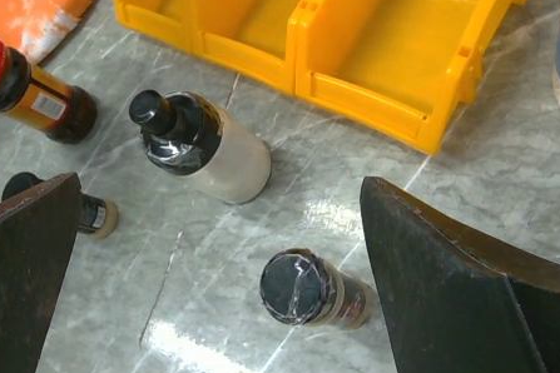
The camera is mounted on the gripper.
Operator: Please work out how wide the black cap at pixel column 296, row 284 is. (Unit: cm) A rough figure will do. Say it as you would aloud.
Robot: four centimetres
Operator: Please work out how wide the small dark bottle at pixel column 193, row 140 is. (Unit: cm) A rough figure will do. Say it as you would aloud.
Robot: six centimetres
Operator: nearer the camera? the black cap at pixel column 296, row 284 or the small dark bottle at pixel column 193, row 140
Robot: the black cap
Operator: Give the 3D distance separating the black cap at pixel column 296, row 284 and the small dark bottle at pixel column 193, row 140. (Unit: cm) A rough figure will do. Say it as you would aloud.
Robot: twelve centimetres
